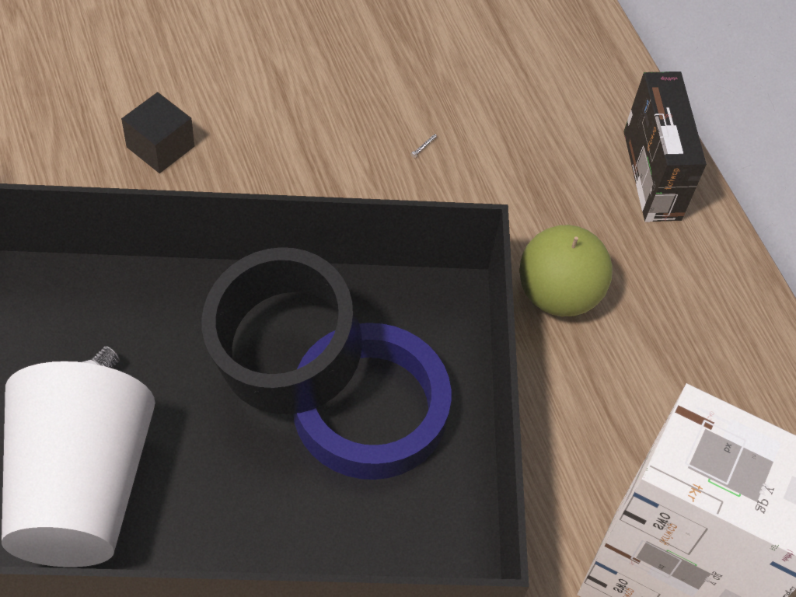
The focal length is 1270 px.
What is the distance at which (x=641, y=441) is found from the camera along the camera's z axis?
32.94 inches

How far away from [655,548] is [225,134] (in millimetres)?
456

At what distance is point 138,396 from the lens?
2.472 ft

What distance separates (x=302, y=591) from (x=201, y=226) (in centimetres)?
26.8

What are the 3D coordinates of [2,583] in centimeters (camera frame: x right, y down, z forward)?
(-21.6, 15.6, 69.7)

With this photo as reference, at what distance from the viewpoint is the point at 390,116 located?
96.9 cm

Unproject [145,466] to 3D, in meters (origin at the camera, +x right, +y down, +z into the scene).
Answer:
(-0.159, 0.105, 0.800)

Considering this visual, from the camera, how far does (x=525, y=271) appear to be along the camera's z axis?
2.812ft

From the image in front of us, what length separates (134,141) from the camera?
3.006 feet

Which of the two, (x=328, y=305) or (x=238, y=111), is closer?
(x=328, y=305)

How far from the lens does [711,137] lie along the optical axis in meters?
1.873

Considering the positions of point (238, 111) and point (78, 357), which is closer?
point (78, 357)

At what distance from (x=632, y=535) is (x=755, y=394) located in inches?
8.73

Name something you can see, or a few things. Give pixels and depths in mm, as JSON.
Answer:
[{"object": "box", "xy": [664, 146], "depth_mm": 882}]

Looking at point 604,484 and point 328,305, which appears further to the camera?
point 328,305

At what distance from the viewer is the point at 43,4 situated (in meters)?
1.005

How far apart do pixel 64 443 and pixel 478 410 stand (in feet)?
0.883

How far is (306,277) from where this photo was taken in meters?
0.809
